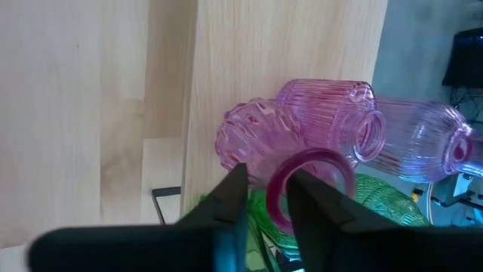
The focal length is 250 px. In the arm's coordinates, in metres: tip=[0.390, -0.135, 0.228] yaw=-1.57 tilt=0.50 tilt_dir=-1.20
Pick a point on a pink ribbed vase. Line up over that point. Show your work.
Pink ribbed vase: at (260, 142)
Spot straight below the gripper: (229, 157)
Error right in the picture ≈ 0.009 m
Error up in the picture ≈ 0.012 m
Picture right, in the arm's axes = (cos(yaw), sin(yaw)) = (cos(-1.57), sin(-1.57)) = (0.001, -1.000)
Picture up, in the arm's axes = (-sin(yaw), cos(yaw)) = (1.000, 0.001)
Move = error right · picture right + error up · picture up = 0.009 · (0.001, -1.000) + 0.012 · (1.000, 0.001) = (0.012, -0.009) m
Target = tip + move = (0.390, -0.135) + (0.012, -0.009) = (0.402, -0.144) m
Length of the move = √(0.012² + (-0.009)²) = 0.015 m
Already lined up (within 0.02 m)? 0.015 < 0.02, so yes
